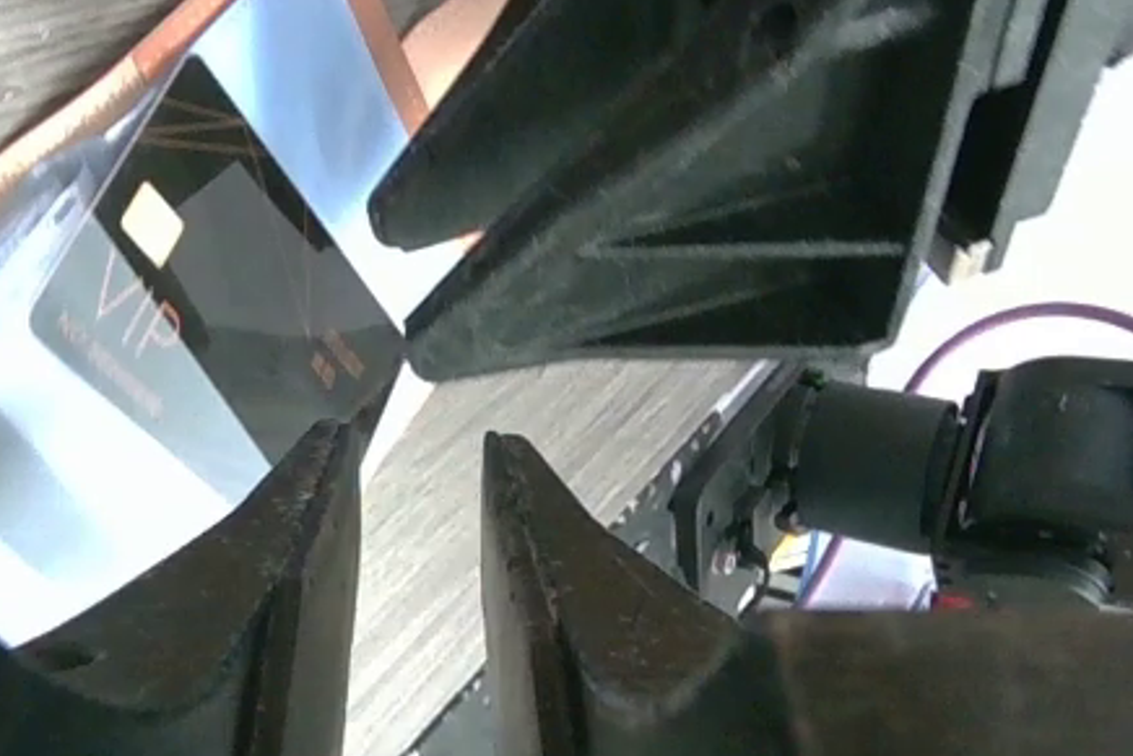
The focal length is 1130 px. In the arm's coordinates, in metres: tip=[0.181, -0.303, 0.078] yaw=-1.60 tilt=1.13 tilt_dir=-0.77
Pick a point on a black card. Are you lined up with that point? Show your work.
Black card: pixel (209, 313)
Going straight down, the gripper lands at: (182, 404)
Offset right in the picture ≈ 0.009 m
Offset up in the picture ≈ 0.013 m
Picture right, in the arm's axes = (cos(yaw), sin(yaw)) = (cos(-1.60), sin(-1.60)) = (-0.029, -1.000)
Picture up, in the arm's axes = (-sin(yaw), cos(yaw)) = (1.000, -0.029)
Move = offset right × picture right + offset up × picture up = 0.009 × (-0.029, -1.000) + 0.013 × (1.000, -0.029) = (0.013, -0.009) m
Goal = tip + move = (0.181, -0.303) + (0.013, -0.009) = (0.194, -0.312) m
Distance to move = √(0.013² + (-0.009)²) = 0.016 m
Lined up (within 0.02 m)? 0.016 < 0.02, so yes
